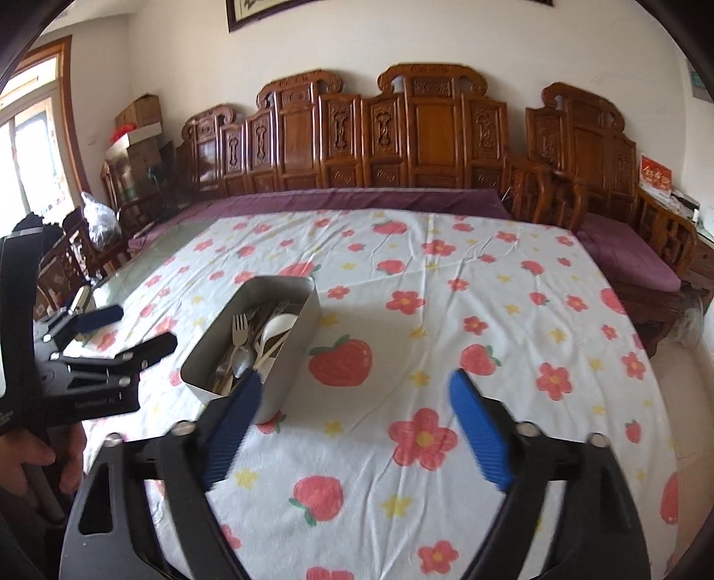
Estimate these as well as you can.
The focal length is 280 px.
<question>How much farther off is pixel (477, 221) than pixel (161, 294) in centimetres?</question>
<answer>9.9 centimeters</answer>
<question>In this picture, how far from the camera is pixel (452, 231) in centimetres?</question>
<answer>57.4 centimeters</answer>
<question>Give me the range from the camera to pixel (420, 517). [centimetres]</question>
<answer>18.0 centimeters</answer>
